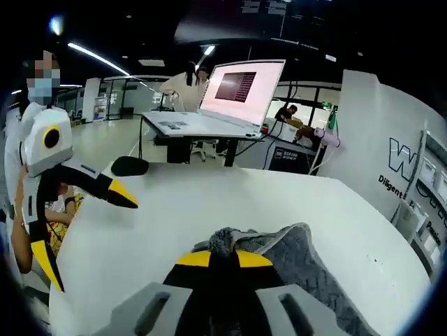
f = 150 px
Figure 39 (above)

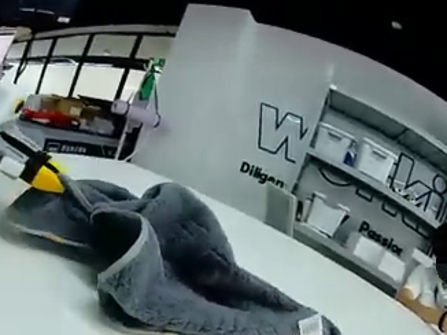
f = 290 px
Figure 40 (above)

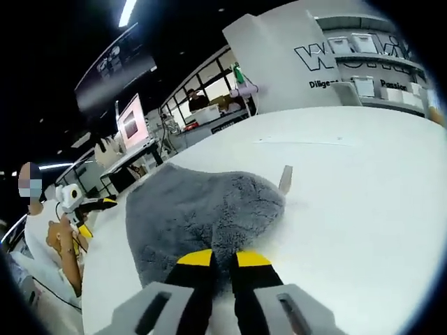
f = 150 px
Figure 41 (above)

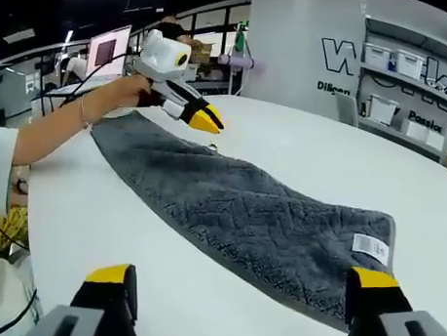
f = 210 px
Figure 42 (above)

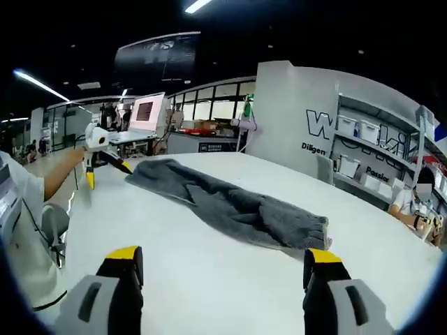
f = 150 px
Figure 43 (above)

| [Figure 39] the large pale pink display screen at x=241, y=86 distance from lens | 400 mm |
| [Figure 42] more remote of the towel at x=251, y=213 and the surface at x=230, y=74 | the surface at x=230, y=74 |
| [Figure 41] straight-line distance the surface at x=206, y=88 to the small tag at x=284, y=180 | 4565 mm |
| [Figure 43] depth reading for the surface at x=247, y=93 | 3419 mm |
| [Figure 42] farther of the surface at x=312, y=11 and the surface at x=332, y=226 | the surface at x=312, y=11 |
